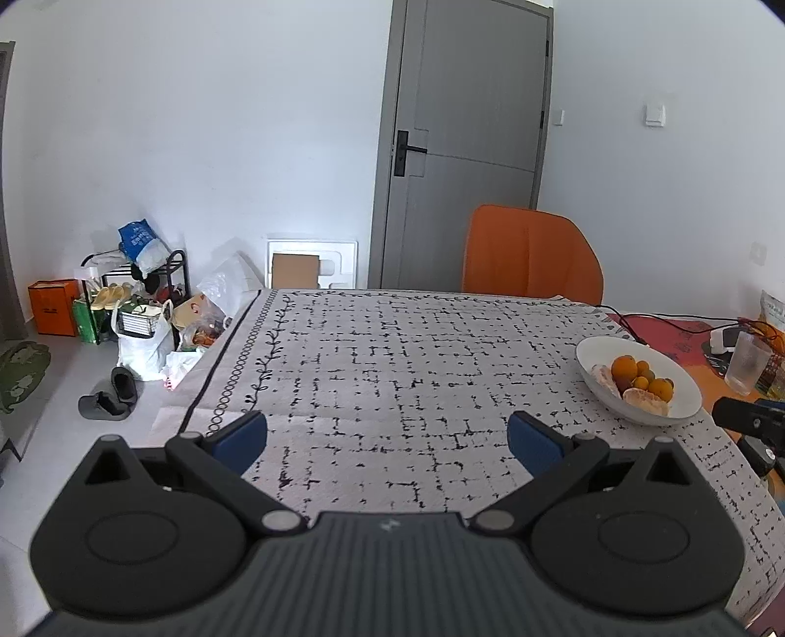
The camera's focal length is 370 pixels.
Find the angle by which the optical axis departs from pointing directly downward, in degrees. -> roughly 65°
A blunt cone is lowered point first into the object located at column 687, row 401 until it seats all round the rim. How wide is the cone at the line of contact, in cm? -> roughly 19 cm
